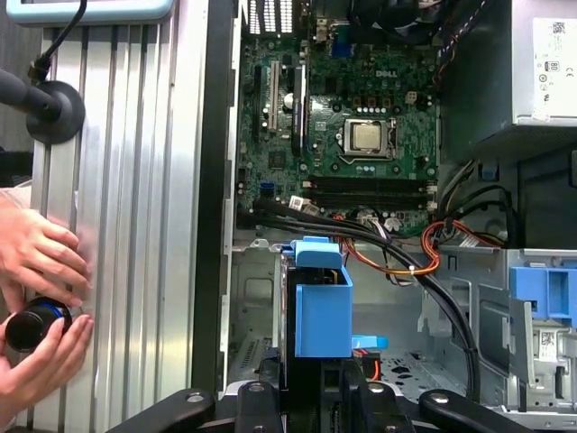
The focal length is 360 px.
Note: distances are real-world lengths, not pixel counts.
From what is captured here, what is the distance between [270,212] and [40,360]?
0.992ft

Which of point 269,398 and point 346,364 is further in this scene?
point 346,364

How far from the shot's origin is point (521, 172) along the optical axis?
0.434 meters

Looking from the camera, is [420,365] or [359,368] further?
[420,365]

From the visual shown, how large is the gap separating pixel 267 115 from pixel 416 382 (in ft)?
1.112

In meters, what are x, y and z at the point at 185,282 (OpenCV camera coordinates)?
(-0.130, 0.078, 0.447)

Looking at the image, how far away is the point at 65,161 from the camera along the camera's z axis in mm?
460

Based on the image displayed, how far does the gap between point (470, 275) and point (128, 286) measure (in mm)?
396

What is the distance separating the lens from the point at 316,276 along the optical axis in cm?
12.9

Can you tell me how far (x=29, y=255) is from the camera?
1.336 feet

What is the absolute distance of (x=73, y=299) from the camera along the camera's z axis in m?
0.430

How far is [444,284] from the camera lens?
15.12 inches

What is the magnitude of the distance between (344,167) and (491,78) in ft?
0.574

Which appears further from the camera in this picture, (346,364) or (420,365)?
(420,365)

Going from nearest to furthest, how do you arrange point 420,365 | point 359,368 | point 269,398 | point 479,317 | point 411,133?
1. point 269,398
2. point 359,368
3. point 479,317
4. point 420,365
5. point 411,133

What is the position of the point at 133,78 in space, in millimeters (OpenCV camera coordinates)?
(-204, -188, 465)

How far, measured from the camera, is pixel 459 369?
0.362 metres

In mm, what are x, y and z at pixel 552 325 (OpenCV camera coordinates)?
(211, 83, 282)

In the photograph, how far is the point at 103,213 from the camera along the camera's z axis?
45.7 cm

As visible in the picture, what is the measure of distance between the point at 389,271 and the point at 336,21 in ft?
0.950

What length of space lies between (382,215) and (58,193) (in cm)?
41.3

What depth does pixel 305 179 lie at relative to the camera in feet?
1.428

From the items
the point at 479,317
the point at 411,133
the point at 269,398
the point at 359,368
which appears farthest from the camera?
the point at 411,133
